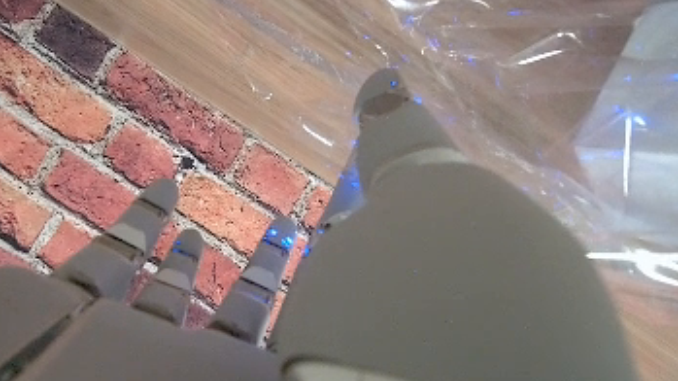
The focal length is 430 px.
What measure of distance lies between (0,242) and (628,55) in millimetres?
586

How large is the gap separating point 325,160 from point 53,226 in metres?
0.339

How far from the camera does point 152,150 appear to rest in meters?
0.517

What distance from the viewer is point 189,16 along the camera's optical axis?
349 mm

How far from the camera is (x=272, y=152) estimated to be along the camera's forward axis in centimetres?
55.9

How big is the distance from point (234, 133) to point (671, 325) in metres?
0.464

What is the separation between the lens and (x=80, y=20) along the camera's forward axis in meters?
0.507

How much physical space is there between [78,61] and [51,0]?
0.077m

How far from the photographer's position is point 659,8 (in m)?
0.169

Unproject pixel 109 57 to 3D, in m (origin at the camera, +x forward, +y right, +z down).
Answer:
(0.513, -0.289, -0.155)

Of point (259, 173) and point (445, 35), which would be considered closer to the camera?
point (445, 35)

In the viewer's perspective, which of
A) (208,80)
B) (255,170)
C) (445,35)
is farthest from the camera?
(255,170)

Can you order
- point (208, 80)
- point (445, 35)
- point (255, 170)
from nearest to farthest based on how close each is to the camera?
1. point (445, 35)
2. point (208, 80)
3. point (255, 170)

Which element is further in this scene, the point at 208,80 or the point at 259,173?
the point at 259,173

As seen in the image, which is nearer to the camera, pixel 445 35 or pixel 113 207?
pixel 445 35

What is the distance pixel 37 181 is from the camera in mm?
473

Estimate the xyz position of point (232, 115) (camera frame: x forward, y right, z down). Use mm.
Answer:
(535, -137, -86)

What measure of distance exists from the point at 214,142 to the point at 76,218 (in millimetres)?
193

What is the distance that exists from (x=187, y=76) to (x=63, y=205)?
0.213 meters

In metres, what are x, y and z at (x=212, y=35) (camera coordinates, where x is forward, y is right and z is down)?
(0.356, -0.107, -0.118)

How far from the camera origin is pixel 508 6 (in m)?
0.197

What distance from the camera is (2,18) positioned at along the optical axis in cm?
47.6

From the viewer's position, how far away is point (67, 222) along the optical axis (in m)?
0.479
